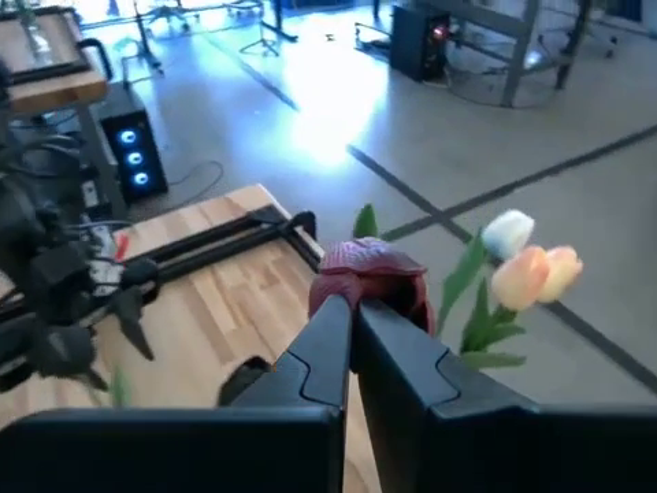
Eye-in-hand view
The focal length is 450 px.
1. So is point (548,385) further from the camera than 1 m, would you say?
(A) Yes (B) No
A
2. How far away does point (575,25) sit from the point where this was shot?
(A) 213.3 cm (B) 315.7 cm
B
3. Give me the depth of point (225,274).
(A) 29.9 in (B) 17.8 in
A
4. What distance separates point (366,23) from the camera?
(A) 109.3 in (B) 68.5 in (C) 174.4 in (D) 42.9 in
C
